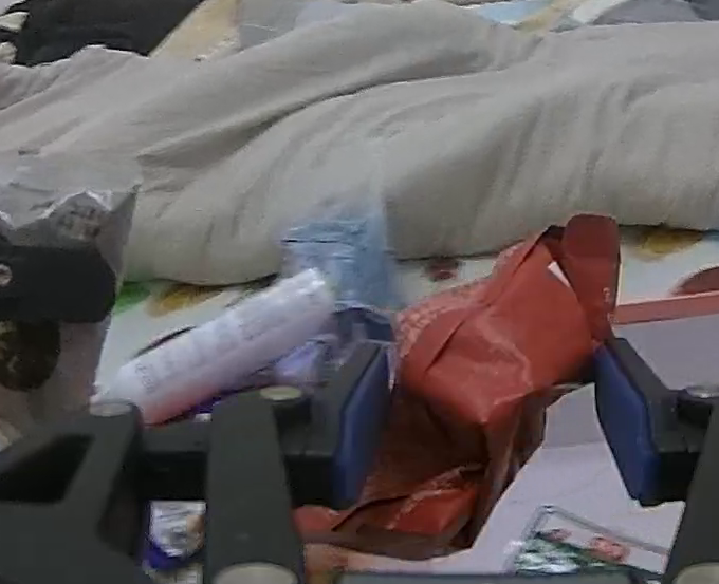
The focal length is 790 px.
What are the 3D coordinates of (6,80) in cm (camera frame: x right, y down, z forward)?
(-60.0, -32.6, 118.7)

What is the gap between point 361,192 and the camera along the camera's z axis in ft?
2.475

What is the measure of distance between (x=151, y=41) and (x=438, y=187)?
92.0 centimetres

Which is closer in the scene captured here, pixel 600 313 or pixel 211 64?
pixel 600 313

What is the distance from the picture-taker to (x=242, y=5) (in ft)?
3.963

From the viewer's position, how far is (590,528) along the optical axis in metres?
0.454

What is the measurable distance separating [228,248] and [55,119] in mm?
495

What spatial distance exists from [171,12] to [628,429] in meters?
1.589

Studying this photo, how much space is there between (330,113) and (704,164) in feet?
1.347

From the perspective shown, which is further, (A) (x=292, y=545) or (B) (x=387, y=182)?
(B) (x=387, y=182)

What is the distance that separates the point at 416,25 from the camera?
98.4 centimetres

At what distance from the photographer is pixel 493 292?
0.477 feet

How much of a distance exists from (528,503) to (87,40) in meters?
1.395

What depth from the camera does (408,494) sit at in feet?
0.436

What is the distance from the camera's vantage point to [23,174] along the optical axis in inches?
8.05

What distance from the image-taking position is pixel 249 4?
1.197m

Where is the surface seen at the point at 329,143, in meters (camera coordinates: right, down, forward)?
(-0.033, -0.157, 0.827)

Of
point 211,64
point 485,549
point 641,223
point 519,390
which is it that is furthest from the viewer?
point 211,64

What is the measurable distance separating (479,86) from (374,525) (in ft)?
2.657

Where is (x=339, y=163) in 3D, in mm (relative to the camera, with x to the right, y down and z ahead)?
(-21, -131, 799)

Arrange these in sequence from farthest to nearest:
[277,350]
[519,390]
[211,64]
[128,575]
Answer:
[211,64], [277,350], [519,390], [128,575]

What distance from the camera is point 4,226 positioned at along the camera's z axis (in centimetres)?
19.2

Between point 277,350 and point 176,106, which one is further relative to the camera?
point 176,106
